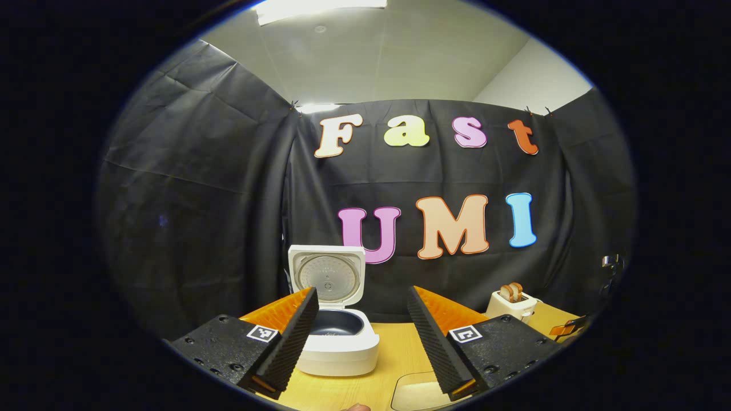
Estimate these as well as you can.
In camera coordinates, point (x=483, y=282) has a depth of 63 cm.
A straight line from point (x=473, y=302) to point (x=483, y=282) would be 12 cm long.
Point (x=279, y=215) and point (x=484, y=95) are 221 cm apart.
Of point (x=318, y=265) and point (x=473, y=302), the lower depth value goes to point (x=318, y=265).
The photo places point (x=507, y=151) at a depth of 66 cm.
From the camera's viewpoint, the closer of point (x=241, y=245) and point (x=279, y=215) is point (x=241, y=245).
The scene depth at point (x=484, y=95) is 124 cm.
